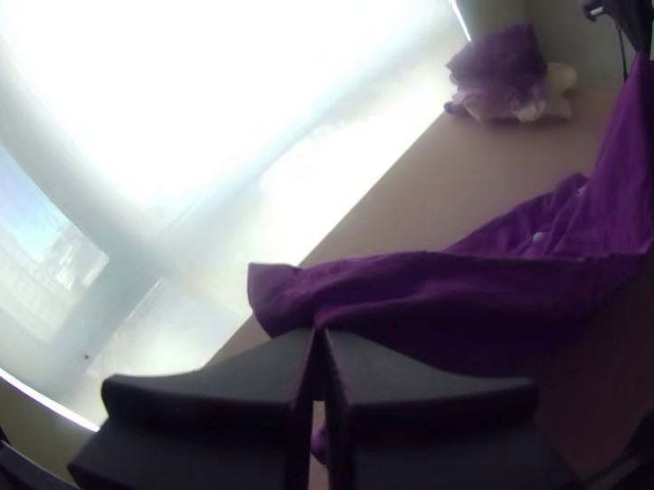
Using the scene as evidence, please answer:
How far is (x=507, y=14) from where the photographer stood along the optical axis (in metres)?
0.879

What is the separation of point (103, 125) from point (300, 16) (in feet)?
1.740

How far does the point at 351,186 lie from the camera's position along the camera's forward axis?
856mm

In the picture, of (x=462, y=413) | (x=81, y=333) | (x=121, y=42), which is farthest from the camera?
(x=81, y=333)

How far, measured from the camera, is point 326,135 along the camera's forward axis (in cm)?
77.2

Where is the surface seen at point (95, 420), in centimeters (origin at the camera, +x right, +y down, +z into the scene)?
(-66.8, 50.9, 61.5)

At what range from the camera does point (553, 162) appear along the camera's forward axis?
1.589 ft

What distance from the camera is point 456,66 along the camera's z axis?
0.638 meters

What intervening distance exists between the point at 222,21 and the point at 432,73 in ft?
2.291

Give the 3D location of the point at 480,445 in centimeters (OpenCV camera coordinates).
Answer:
(2.4, 3.0, 3.6)

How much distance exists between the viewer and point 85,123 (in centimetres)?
46.7

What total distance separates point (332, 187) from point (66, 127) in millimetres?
675

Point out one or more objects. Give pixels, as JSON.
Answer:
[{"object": "shirt", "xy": [466, 290]}]

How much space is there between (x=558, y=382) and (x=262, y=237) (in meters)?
0.680

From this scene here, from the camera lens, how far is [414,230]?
22.50 inches

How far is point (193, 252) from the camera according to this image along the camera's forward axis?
2.223ft

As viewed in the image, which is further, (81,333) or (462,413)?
(81,333)

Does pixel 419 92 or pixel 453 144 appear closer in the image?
pixel 453 144
